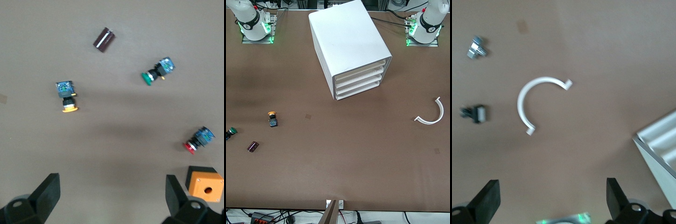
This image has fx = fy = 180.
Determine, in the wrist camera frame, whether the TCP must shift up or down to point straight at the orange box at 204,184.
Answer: down
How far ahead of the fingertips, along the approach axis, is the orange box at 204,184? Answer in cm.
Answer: 30
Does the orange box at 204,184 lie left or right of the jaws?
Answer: right
